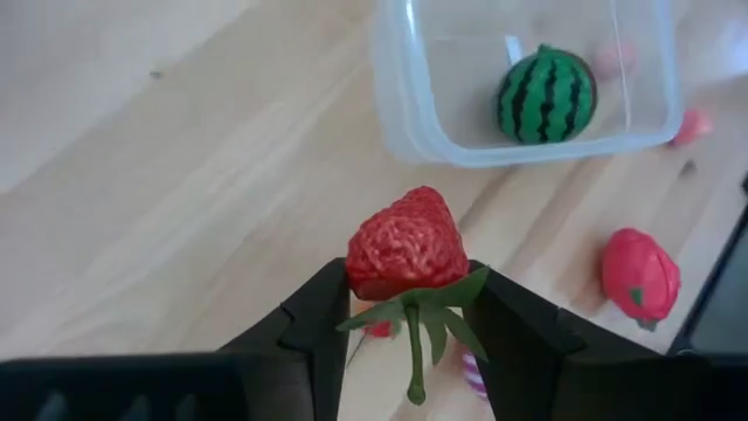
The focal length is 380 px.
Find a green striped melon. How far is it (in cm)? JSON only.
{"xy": [546, 97], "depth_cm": 22.6}
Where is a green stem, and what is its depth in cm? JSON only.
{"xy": [411, 315], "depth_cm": 8.7}
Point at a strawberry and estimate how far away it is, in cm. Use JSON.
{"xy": [406, 261], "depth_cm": 8.8}
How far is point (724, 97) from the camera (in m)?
0.37
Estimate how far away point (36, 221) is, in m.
0.18
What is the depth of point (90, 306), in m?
0.19
